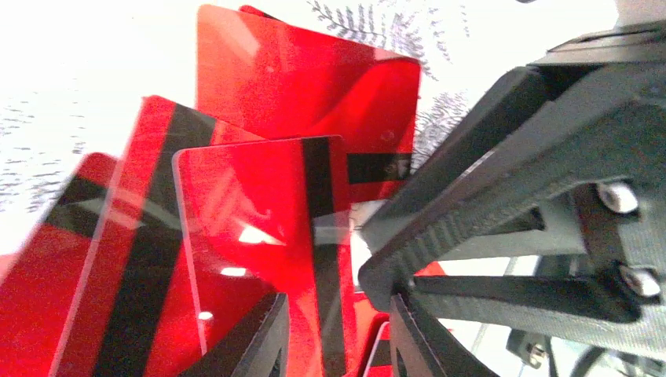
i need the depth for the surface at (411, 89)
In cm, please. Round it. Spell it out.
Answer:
Thirteen centimetres.
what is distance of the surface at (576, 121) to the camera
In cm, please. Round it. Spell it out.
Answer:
Seven centimetres.
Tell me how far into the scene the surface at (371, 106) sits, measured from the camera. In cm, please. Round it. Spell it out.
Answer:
Twelve centimetres.
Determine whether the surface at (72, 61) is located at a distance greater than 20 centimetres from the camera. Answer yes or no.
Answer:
No.
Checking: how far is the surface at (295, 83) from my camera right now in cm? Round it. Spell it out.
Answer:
Ten centimetres.
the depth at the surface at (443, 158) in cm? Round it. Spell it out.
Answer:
Eleven centimetres.
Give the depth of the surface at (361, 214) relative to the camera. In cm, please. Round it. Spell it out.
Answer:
Twelve centimetres.
